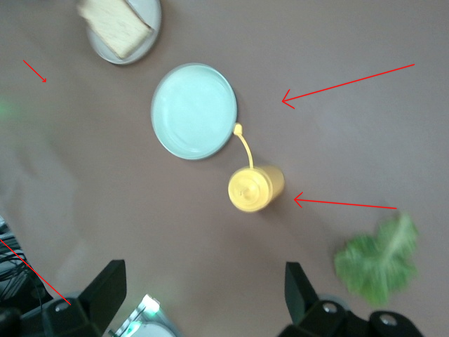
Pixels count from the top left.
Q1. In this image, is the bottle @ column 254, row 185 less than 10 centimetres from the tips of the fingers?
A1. No

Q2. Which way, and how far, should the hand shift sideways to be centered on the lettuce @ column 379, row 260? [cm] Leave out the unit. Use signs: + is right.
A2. 27.8

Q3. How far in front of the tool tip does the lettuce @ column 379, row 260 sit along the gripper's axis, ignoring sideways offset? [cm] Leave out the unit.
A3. 28.5

